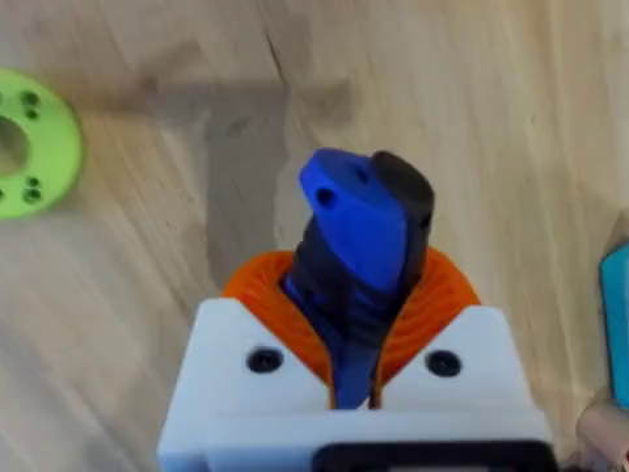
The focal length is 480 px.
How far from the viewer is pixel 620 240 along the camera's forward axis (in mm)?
490

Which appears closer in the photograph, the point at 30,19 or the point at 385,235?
the point at 385,235

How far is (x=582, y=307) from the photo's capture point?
19.80 inches

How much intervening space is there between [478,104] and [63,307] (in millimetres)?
352

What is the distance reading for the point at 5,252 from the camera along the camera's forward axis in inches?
12.62

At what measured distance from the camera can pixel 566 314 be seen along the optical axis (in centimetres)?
49.9

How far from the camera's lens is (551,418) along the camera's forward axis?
21.62 inches

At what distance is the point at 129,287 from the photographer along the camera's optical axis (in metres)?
0.35

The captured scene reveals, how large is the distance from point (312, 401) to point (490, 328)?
0.06 metres

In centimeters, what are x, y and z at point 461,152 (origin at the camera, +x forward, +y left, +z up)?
(40.0, -12.5, 7.1)

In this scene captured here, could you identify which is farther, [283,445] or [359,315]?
[359,315]

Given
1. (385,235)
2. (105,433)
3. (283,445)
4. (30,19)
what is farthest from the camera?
(105,433)

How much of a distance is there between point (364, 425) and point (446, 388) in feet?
0.09

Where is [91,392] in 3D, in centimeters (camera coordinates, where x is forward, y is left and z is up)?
(36.7, 16.6, -11.6)

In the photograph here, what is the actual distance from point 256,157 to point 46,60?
0.459 feet

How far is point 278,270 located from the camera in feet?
0.58

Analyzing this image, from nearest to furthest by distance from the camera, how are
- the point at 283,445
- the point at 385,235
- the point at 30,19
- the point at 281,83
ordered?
1. the point at 283,445
2. the point at 385,235
3. the point at 30,19
4. the point at 281,83

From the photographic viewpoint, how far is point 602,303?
1.679ft

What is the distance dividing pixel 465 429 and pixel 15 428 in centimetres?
36.6

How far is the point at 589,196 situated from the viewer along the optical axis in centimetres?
45.8

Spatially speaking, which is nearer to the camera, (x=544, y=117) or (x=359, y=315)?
(x=359, y=315)

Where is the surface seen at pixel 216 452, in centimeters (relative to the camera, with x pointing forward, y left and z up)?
(11.4, 2.3, -5.1)

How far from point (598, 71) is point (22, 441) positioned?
55.8 centimetres
